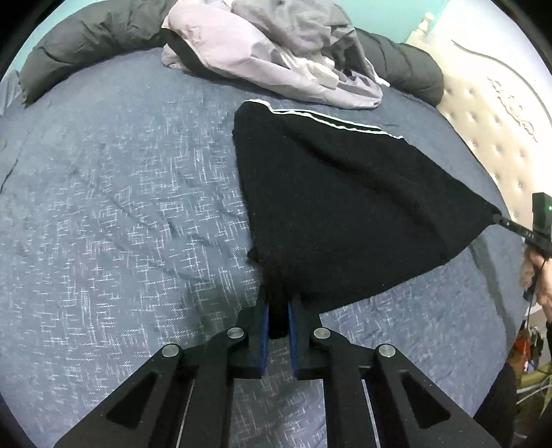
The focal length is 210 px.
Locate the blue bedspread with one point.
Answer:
(120, 206)

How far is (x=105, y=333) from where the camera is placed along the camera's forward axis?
4.73 inches

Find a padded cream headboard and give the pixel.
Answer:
(500, 137)

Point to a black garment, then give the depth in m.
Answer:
[338, 192], 0.225 m

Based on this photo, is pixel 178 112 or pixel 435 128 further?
pixel 435 128

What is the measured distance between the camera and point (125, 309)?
0.136m

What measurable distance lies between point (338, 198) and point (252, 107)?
182 mm

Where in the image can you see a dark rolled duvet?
(90, 37)

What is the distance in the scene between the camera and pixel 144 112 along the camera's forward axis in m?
0.229

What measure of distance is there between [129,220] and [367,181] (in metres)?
0.274

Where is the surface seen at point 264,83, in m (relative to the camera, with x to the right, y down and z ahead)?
(-0.022, -0.261, 0.294)

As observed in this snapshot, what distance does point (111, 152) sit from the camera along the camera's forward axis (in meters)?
0.188

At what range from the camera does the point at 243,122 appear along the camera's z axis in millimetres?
248

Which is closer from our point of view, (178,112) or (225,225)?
(225,225)

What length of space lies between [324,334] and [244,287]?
4.48 inches

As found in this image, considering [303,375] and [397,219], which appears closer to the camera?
[303,375]

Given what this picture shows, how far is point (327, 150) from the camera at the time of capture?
24.7cm

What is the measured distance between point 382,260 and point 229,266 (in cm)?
15.6

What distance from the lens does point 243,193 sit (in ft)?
0.719

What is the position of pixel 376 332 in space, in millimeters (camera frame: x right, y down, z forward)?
(108, 104, 201)

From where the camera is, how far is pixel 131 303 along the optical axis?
0.140 m
